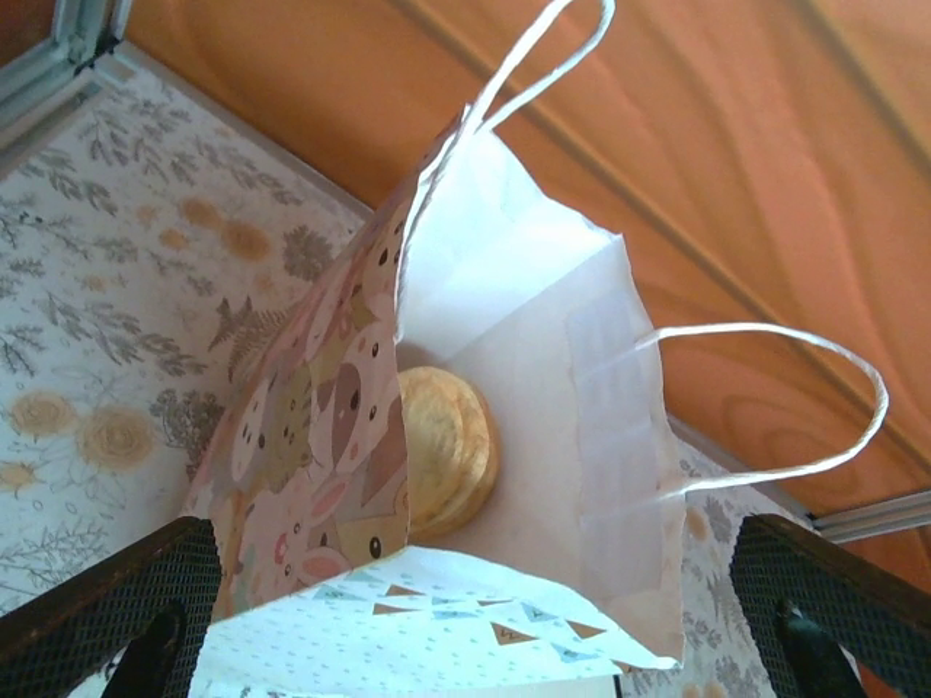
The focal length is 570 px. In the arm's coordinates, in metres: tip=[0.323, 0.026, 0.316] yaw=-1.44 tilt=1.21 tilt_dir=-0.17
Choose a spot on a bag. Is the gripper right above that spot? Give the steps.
Bag: pixel (473, 277)
Spot straight below the gripper: (103, 693)
Gap right in the picture ≈ 0.082 m
Gap up in the picture ≈ 0.190 m
Picture right, in the arm's axes = (cos(yaw), sin(yaw)) = (cos(-1.44), sin(-1.44)) = (0.130, -0.991)
Picture up, in the arm's axes = (-sin(yaw), cos(yaw)) = (0.991, 0.130)
Move = gap right · picture right + gap up · picture up = 0.082 · (0.130, -0.991) + 0.190 · (0.991, 0.130) = (0.199, -0.057) m
New position = tip + move = (0.323, 0.026) + (0.199, -0.057) = (0.522, -0.031) m
Length of the move = √(0.199² + (-0.057)²) = 0.207 m
Lined up (within 0.02 m)? 0.207 ≥ 0.02, so no
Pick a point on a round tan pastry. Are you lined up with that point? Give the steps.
Round tan pastry: pixel (454, 457)
Spot straight below the gripper: (103, 693)
Gap right in the picture ≈ 0.100 m
Gap up in the picture ≈ 0.100 m
Picture right, in the arm's axes = (cos(yaw), sin(yaw)) = (cos(-1.44), sin(-1.44)) = (0.130, -0.991)
Picture up, in the arm's axes = (-sin(yaw), cos(yaw)) = (0.991, 0.130)
Move = gap right · picture right + gap up · picture up = 0.100 · (0.130, -0.991) + 0.100 · (0.991, 0.130) = (0.112, -0.086) m
New position = tip + move = (0.323, 0.026) + (0.112, -0.086) = (0.435, -0.060) m
Length of the move = √(0.112² + (-0.086)²) = 0.141 m
Lined up (within 0.02 m)? 0.141 ≥ 0.02, so no
